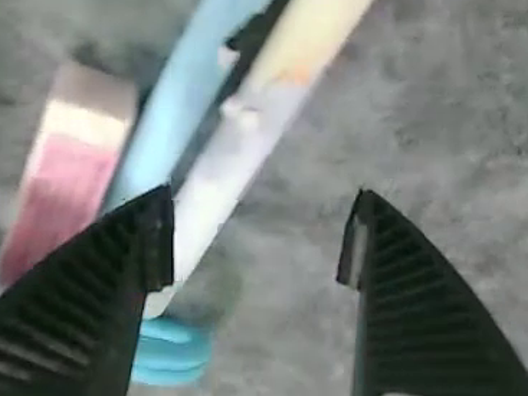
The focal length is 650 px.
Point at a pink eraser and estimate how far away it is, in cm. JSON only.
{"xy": [91, 111], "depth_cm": 11.8}
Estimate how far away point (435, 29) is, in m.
0.12
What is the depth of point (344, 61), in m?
0.12
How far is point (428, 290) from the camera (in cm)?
10.1
